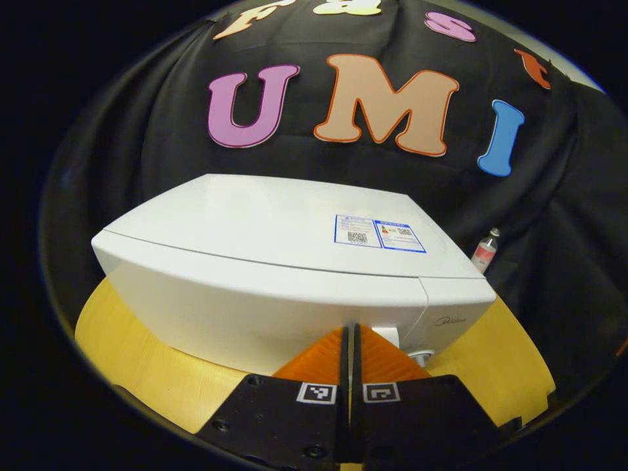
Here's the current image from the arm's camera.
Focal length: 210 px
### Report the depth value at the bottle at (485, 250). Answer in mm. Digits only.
379

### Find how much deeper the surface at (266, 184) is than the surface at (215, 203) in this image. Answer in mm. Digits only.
83

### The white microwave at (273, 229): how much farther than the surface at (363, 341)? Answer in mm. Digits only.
71

